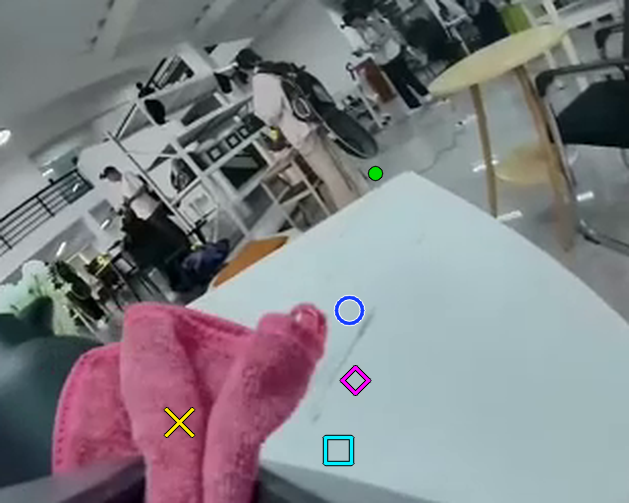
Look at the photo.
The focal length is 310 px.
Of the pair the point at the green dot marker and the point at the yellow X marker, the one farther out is the point at the green dot marker.
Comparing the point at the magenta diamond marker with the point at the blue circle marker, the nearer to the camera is the point at the magenta diamond marker.
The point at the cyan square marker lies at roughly 19.9 centimetres from the camera.
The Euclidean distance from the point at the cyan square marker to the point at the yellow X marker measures 16.2 centimetres.
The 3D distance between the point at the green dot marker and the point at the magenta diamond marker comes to 321.7 centimetres.
